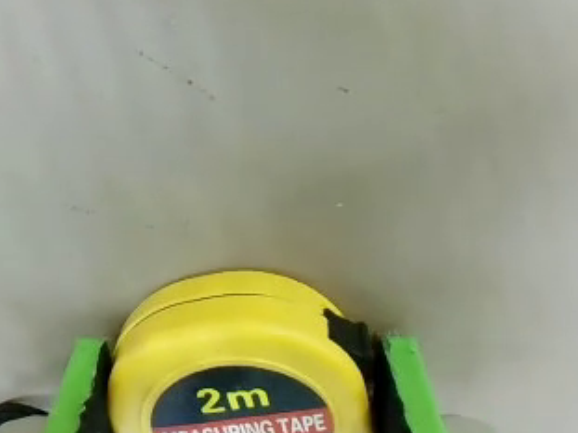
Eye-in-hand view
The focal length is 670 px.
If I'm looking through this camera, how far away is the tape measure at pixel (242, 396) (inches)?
It's 4.8 inches away.
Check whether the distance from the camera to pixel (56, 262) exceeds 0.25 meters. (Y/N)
N
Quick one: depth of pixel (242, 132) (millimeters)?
It's roughly 129 millimeters from the lens.
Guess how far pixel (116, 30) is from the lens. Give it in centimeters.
Estimated at 11.9 centimeters.
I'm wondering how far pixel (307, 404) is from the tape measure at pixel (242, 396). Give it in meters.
It comes to 0.012 meters.
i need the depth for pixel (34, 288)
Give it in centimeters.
The depth is 14.7 centimeters.
